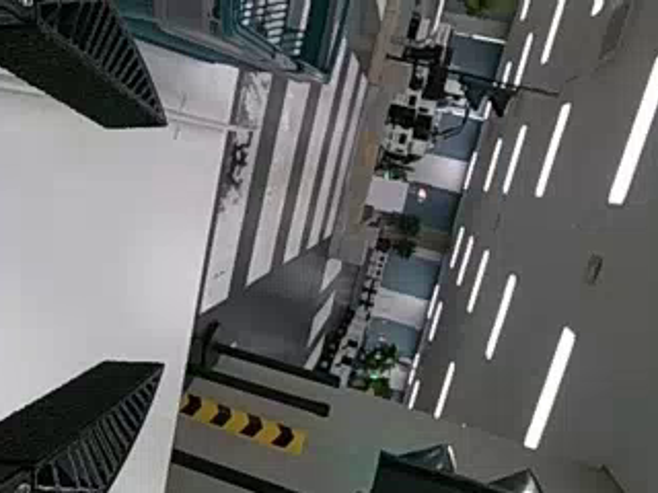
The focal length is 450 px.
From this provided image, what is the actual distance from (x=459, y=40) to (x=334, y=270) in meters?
9.949

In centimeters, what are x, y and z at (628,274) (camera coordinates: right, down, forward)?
(219.4, 20.5, 326.7)

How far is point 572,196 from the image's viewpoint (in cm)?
488.4

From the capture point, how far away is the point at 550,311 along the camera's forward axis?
15.128ft

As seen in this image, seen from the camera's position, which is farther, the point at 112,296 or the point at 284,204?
the point at 284,204

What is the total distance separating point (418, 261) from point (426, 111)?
609.5 centimetres

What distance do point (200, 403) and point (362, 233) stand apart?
562.1cm

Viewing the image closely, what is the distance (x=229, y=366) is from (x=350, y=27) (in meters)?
3.435

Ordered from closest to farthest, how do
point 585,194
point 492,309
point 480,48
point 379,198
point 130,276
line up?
1. point 130,276
2. point 585,194
3. point 492,309
4. point 379,198
5. point 480,48

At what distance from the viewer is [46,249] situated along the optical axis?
1.233ft

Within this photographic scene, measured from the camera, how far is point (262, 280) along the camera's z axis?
12.233 feet

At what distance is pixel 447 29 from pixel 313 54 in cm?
950.4

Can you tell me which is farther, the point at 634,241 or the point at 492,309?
the point at 492,309

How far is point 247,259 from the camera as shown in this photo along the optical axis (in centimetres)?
323.4

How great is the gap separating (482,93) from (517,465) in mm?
4890

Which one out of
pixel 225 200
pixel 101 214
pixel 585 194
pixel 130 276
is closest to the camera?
pixel 101 214

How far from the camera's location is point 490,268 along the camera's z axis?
26.132 ft

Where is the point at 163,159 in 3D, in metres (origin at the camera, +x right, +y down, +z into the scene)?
(-0.193, -0.102, 0.516)

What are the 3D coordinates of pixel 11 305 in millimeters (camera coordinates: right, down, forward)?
(-256, 47, 355)

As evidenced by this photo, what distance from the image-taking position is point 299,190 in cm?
414.7

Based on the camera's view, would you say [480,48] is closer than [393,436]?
No

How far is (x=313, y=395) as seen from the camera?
308.6 cm

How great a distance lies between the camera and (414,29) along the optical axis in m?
8.210
